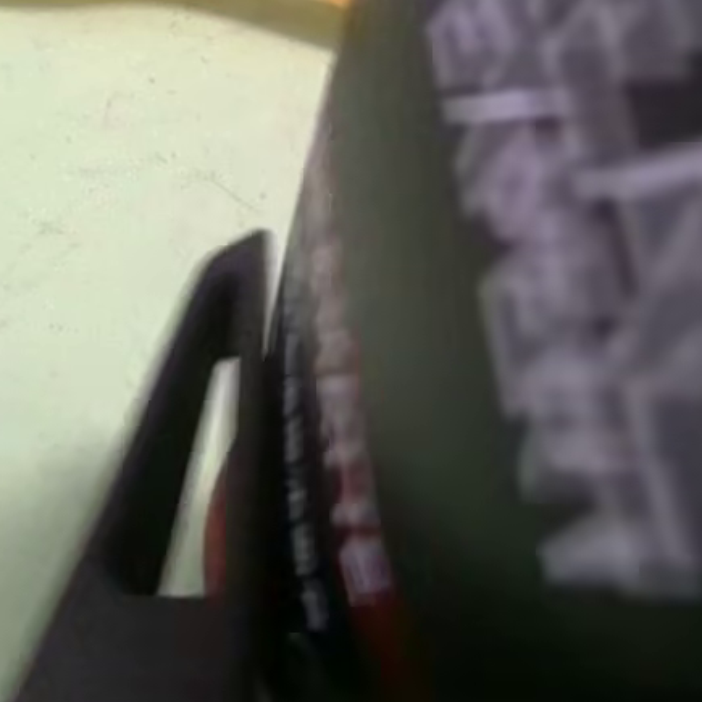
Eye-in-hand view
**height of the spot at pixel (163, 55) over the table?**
around 0.0 cm

